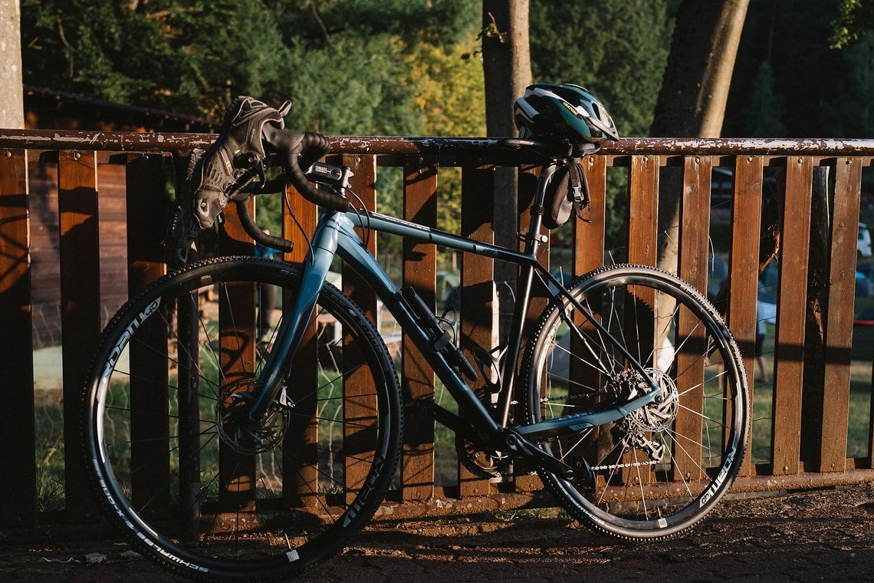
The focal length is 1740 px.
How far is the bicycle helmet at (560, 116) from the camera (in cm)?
604.7
